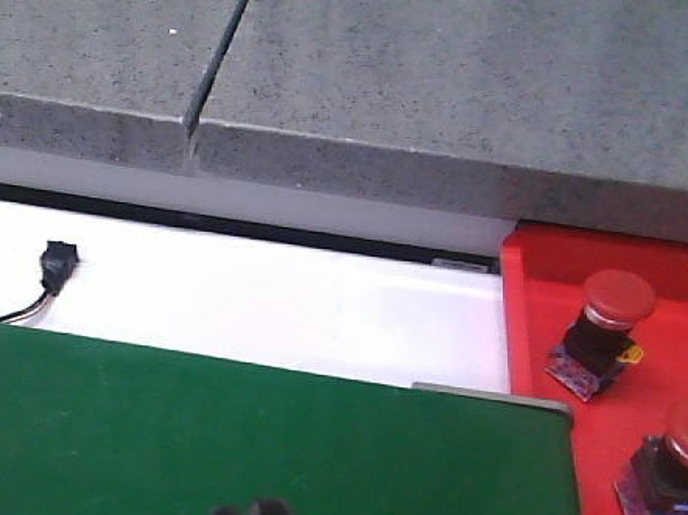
the domed red button seen at (617, 294) real width:
3.5 centimetres
